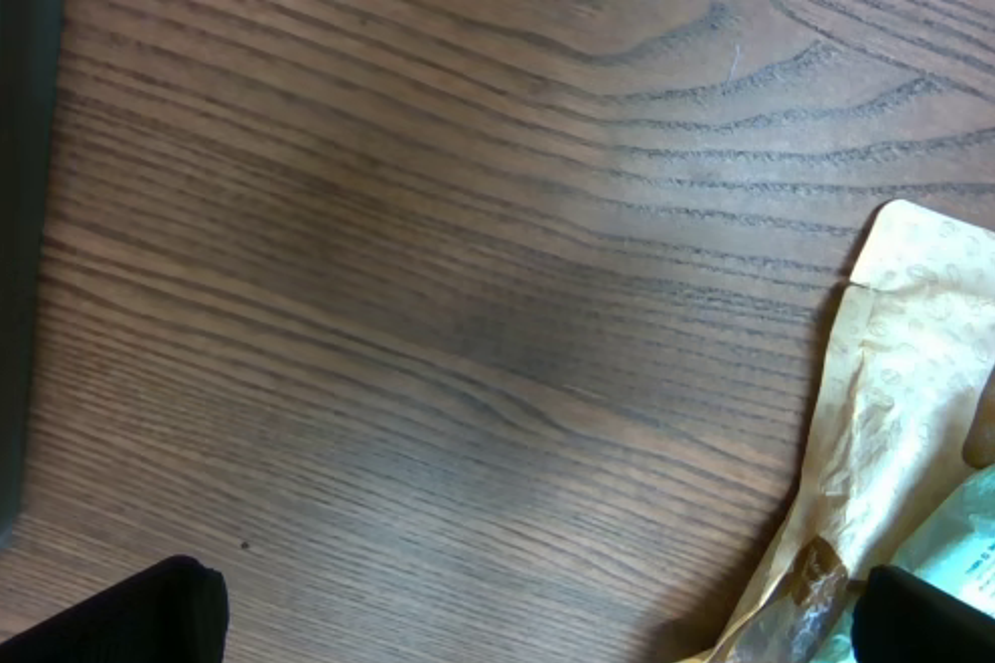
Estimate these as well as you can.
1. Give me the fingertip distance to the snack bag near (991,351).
Looks like 16.9 centimeters.
